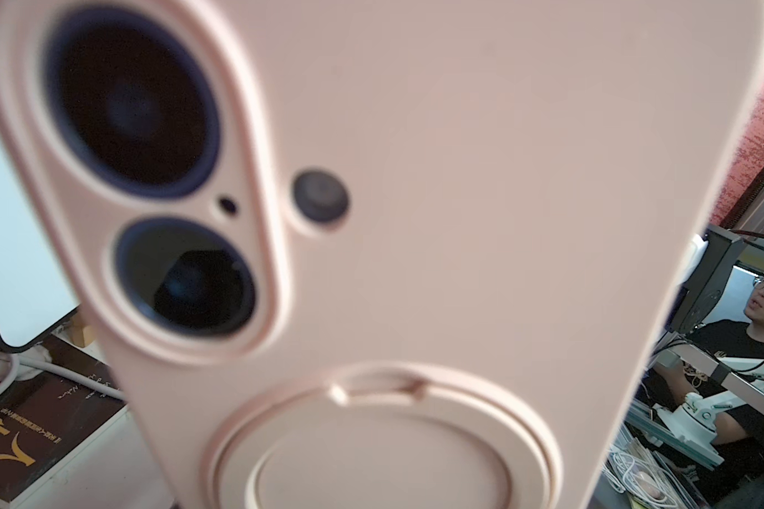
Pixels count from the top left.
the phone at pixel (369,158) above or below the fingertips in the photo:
above
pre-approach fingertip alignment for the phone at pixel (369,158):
0.00 metres to the left, 0.08 metres up
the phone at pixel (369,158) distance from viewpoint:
0.04 metres
